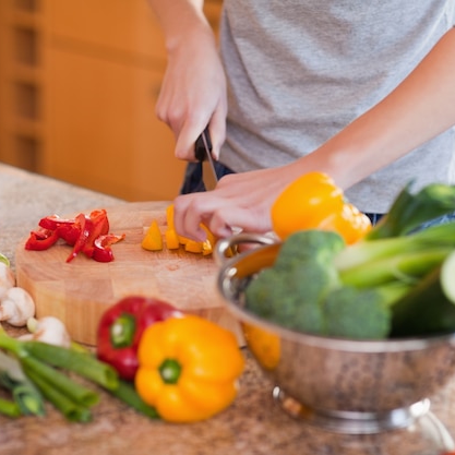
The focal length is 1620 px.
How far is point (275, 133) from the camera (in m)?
1.725
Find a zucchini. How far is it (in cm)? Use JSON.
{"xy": [453, 292], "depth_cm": 120.6}
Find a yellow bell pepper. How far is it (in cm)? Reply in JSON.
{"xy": [188, 368], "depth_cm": 128.3}
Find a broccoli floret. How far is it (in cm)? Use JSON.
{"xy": [297, 282], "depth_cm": 123.9}
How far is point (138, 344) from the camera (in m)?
1.328
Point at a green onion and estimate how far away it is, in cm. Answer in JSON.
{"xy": [74, 362], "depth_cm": 135.1}
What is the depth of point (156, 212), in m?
1.720
